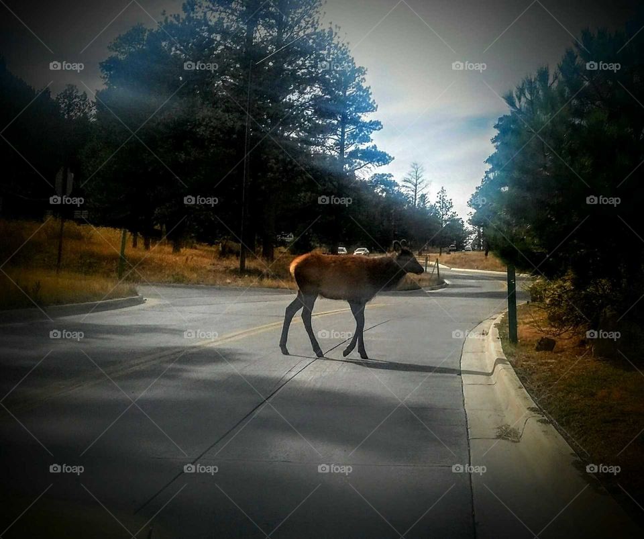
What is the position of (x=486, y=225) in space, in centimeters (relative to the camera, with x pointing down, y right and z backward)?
(-74, 278, -1188)

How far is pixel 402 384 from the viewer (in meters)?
9.12

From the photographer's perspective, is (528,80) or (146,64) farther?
(146,64)

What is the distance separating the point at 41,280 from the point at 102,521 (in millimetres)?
17556

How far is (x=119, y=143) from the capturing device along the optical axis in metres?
46.2

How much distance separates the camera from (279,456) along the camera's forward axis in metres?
5.81

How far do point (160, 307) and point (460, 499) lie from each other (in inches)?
617

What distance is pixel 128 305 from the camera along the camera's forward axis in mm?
20125

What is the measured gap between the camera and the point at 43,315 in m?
15.6

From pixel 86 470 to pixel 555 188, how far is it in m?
7.53

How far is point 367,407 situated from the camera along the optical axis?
768cm

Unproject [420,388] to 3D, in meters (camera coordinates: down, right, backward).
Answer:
(1.51, 1.24, -8.89)

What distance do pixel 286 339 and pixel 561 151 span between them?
518 cm

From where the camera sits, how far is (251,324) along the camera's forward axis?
15641 mm

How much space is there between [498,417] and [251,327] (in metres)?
8.40

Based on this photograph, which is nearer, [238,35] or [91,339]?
[91,339]

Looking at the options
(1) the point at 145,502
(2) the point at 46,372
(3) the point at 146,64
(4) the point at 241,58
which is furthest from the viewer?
(3) the point at 146,64

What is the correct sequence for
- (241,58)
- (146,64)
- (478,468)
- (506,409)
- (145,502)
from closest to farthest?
(145,502) < (478,468) < (506,409) < (241,58) < (146,64)

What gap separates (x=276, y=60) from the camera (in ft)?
122

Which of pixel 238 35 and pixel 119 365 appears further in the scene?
pixel 238 35

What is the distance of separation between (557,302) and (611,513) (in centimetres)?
793

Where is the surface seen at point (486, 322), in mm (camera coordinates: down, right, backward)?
(1393, 4311, -18469)

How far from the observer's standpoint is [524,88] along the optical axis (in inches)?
451
